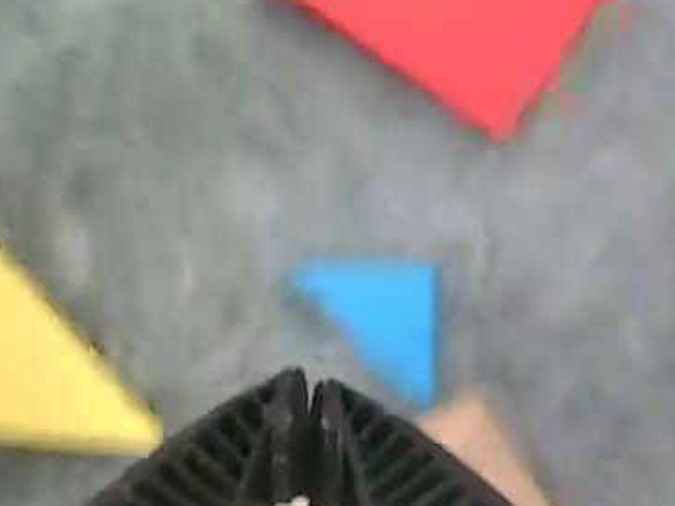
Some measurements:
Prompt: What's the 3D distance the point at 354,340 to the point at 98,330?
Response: 0.065 m

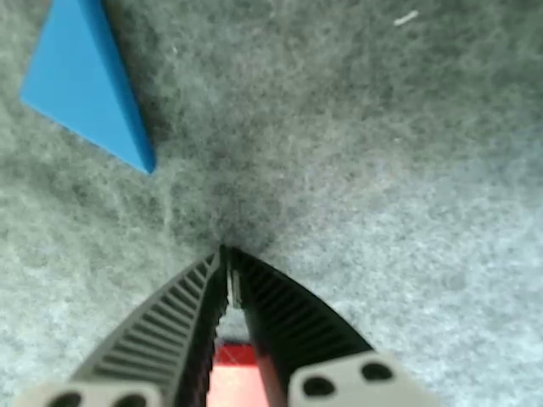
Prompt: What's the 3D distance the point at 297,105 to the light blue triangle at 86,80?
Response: 0.048 m

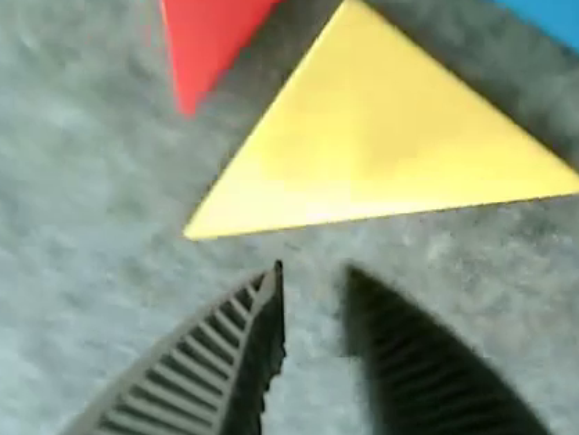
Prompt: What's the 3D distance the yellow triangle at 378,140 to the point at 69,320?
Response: 0.094 m

